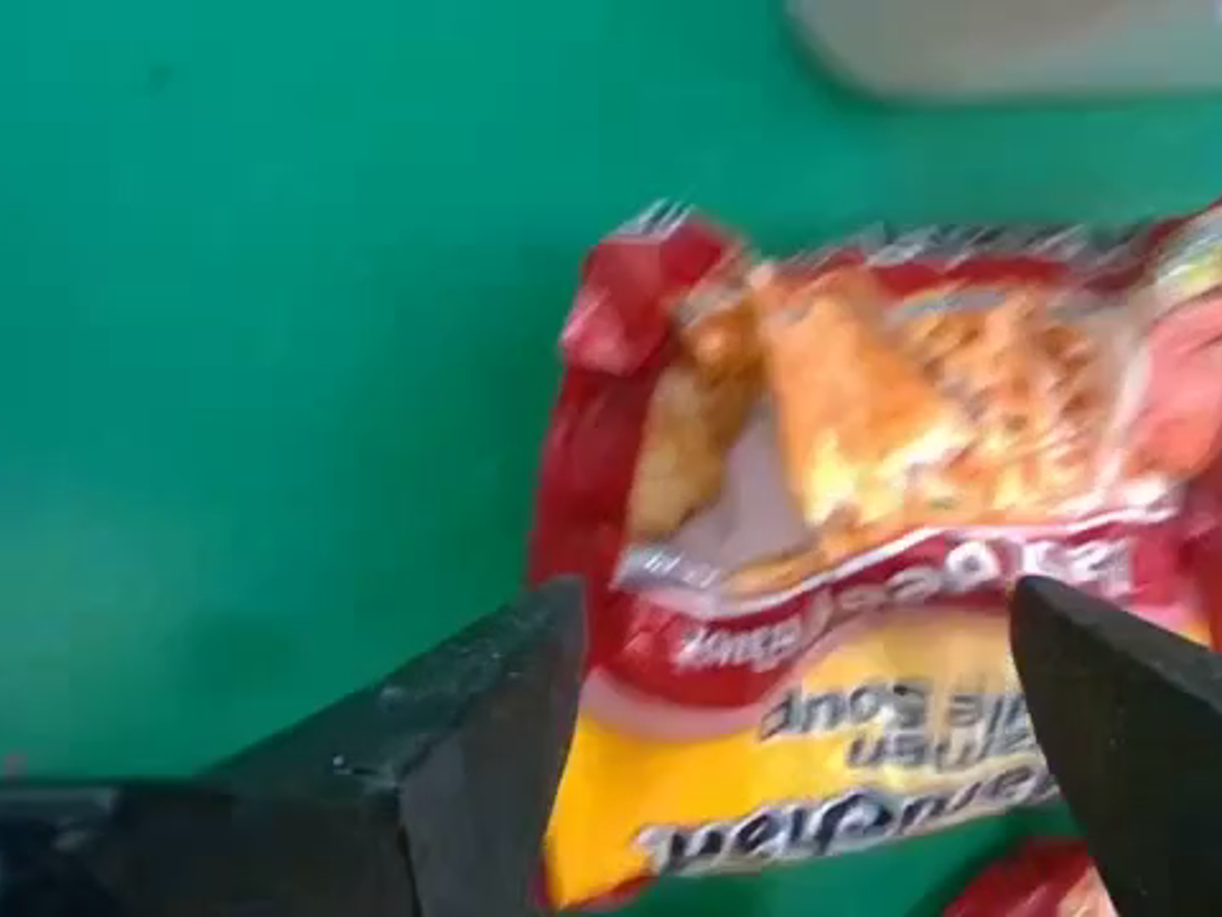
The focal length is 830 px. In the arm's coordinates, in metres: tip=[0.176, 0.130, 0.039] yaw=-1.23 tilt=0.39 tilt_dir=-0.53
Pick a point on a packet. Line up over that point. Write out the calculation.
Packet: pixel (887, 421)
Going straight down, the gripper lands at: (804, 610)
Offset right in the picture ≈ 0.011 m
Offset up in the picture ≈ 0.025 m
Picture right, in the arm's axes = (cos(yaw), sin(yaw)) = (cos(-1.23), sin(-1.23)) = (0.334, -0.942)
Picture up, in the arm's axes = (-sin(yaw), cos(yaw)) = (0.942, 0.334)
Move = offset right × picture right + offset up × picture up = 0.011 × (0.334, -0.942) + 0.025 × (0.942, 0.334) = (0.027, -0.002) m
New position = tip + move = (0.176, 0.130) + (0.027, -0.002) = (0.203, 0.128) m
Length of the move = √(0.027² + (-0.002)²) = 0.027 m
Already lined up (within 0.02 m)? 0.027 ≥ 0.02, so no
